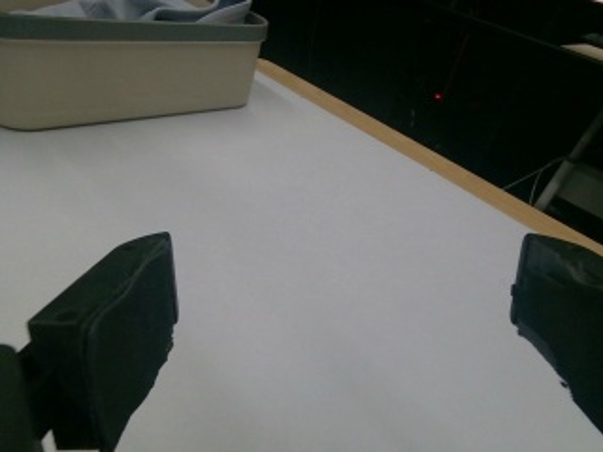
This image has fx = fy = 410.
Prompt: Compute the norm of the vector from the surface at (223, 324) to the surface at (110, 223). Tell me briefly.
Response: The Euclidean distance from the surface at (223, 324) to the surface at (110, 223) measures 10.8 centimetres.

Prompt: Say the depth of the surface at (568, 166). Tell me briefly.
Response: The distance between the lens and the surface at (568, 166) is 144.6 centimetres.

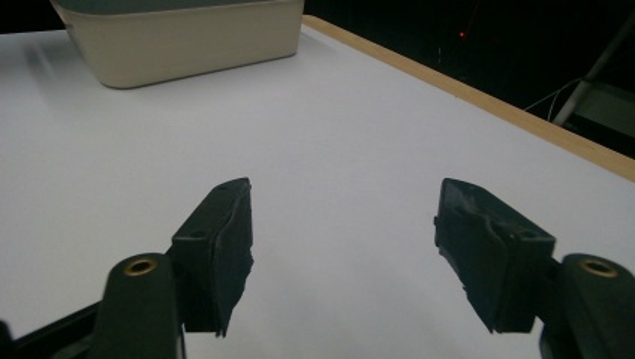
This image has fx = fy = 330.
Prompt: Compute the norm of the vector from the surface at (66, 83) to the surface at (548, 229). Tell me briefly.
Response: The Euclidean distance from the surface at (66, 83) to the surface at (548, 229) measures 46.0 centimetres.

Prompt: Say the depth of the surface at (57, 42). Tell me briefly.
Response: The distance between the lens and the surface at (57, 42) is 39.7 centimetres.

